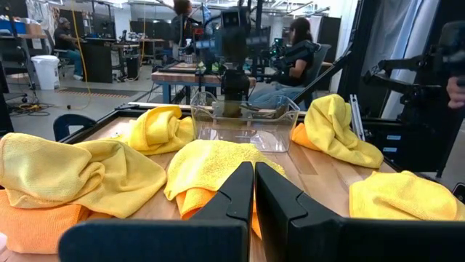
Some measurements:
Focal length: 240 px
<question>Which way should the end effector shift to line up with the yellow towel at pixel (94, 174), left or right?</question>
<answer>Left.</answer>
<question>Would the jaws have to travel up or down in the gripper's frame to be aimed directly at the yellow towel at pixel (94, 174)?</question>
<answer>Down.</answer>
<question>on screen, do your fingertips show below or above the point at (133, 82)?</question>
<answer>Below.</answer>
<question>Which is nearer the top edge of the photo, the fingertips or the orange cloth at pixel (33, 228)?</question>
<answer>The fingertips.</answer>
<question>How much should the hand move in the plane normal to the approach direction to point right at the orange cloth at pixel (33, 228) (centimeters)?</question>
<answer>23.7cm to the left, 13.5cm down.</answer>
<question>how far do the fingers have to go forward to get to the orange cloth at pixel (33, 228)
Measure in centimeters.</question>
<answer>Approx. 11.3cm.</answer>
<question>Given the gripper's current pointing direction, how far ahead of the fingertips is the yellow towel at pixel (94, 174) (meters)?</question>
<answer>Approx. 0.194m.</answer>
